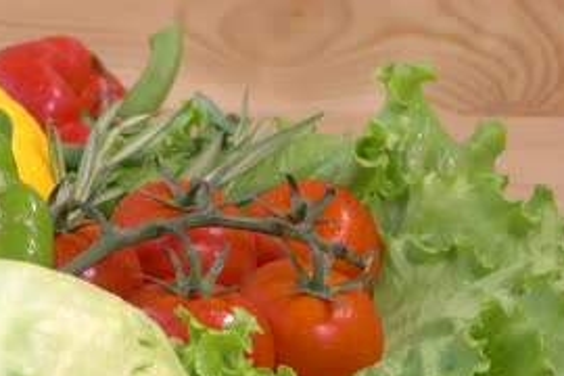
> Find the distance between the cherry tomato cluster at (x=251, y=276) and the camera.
Around 61.7 cm.
